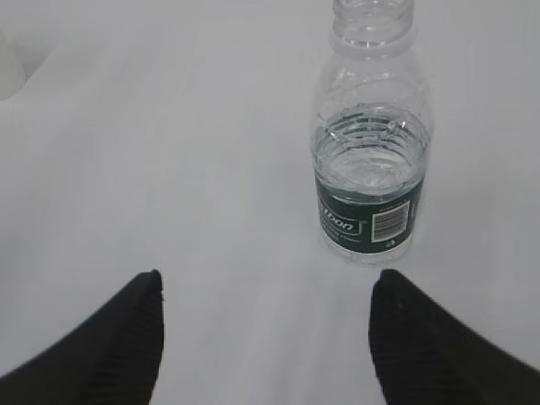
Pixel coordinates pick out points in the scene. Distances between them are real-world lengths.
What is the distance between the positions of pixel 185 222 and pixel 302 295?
104mm

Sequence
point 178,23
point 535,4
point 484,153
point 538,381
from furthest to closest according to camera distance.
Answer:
point 178,23 > point 535,4 > point 484,153 > point 538,381

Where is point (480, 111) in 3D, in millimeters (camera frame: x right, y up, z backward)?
(160, 70, -350)

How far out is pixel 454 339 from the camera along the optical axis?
85mm

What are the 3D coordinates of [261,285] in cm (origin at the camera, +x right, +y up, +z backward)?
(-0.5, -5.4, -29.6)

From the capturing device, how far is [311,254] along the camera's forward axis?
0.996ft

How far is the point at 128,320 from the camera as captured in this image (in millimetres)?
93

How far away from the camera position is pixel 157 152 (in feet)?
1.24

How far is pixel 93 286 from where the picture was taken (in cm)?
31.3

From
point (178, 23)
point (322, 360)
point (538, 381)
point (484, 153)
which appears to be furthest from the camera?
point (178, 23)

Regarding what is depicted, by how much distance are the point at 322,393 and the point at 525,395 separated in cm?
20.1

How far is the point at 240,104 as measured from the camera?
15.54 inches

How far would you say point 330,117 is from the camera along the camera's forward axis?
20.6 cm

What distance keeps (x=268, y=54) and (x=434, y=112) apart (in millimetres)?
163

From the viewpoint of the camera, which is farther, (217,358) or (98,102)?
(98,102)

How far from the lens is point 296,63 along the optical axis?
0.41 m

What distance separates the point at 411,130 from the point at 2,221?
31.3 centimetres

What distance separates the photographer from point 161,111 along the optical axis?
0.41 metres

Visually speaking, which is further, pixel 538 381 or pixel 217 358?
pixel 217 358

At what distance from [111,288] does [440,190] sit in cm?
23.4

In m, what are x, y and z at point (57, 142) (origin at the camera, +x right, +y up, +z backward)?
(-0.187, 0.053, -0.400)

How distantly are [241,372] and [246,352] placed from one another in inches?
0.44

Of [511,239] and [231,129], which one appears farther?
[231,129]
